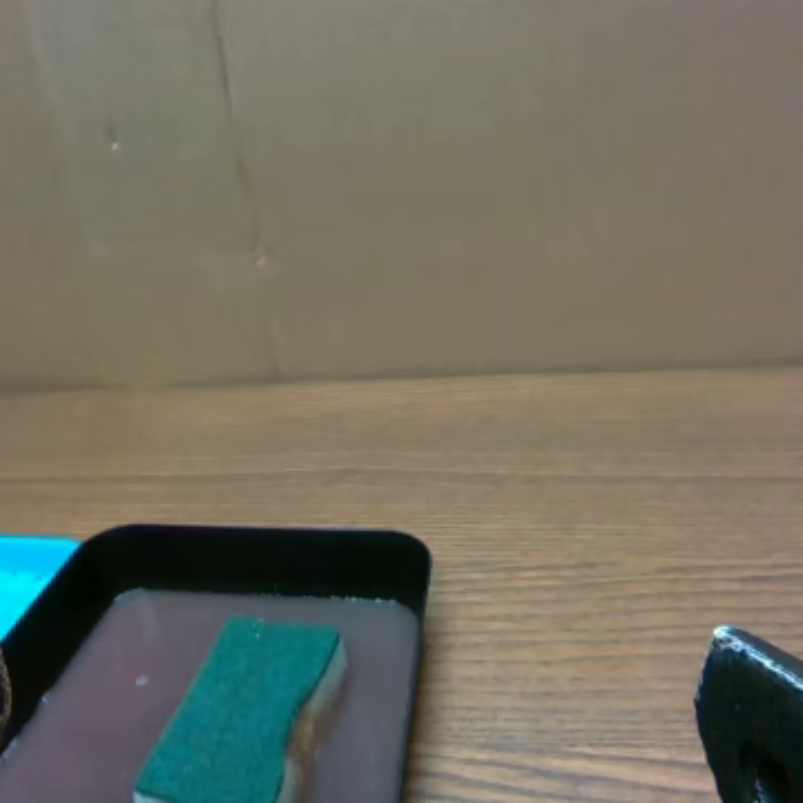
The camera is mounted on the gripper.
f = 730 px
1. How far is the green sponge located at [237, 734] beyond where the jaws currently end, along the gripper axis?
0.125 metres along the approach axis.
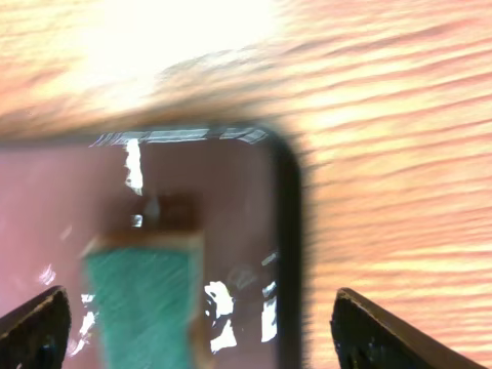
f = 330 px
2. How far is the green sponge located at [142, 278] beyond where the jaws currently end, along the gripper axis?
0.060 metres along the approach axis.
